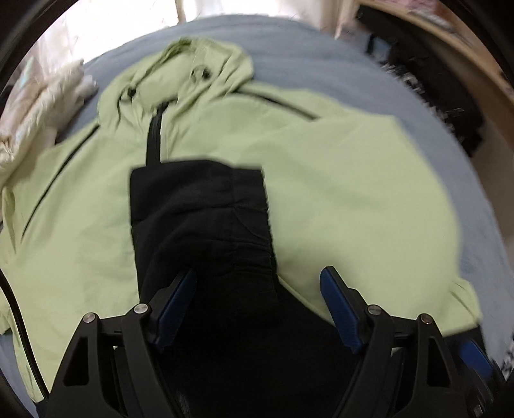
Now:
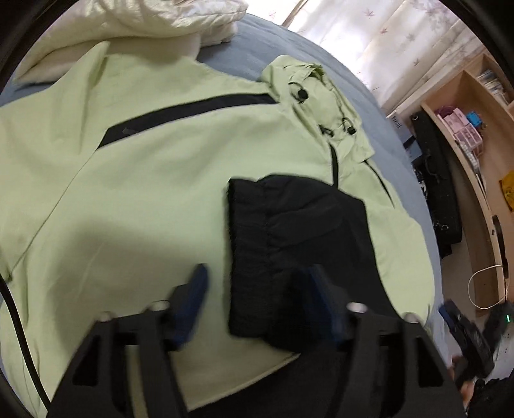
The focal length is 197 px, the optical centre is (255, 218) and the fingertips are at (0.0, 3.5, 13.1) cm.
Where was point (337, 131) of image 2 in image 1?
[182, 92]
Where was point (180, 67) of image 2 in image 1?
[38, 166]
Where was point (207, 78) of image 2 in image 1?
[57, 156]
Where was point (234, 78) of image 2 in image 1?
[74, 137]
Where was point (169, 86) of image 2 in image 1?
[40, 182]
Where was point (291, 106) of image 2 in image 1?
[116, 118]
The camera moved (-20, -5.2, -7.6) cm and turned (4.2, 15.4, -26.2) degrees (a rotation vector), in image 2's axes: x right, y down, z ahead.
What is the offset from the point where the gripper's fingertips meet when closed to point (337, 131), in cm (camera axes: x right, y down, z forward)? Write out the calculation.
Same point in image 1: (182, 92)
Lens distortion: too large to triangulate
Depth by eye ~ 27.1 cm
Right of the camera ~ 12.9 cm
Down from the camera ~ -13.8 cm
Offset = (right, down, depth) - fingertips = (12.9, -13.8, 27.1) - (0.0, 3.5, 13.1) = (12.9, -17.3, 14.0) cm
Between the fingers? no
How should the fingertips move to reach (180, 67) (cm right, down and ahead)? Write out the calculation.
Same point in image 1: (38, 166)
Lens distortion: too large to triangulate
Depth by eye ~ 14.7 cm
Right of the camera ~ -7.8 cm
Down from the camera ~ -15.6 cm
Offset = (right, down, depth) - fingertips = (-7.8, -15.6, 14.7) - (0.0, 3.5, 13.1) = (-7.8, -19.1, 1.6) cm
Between the fingers? no
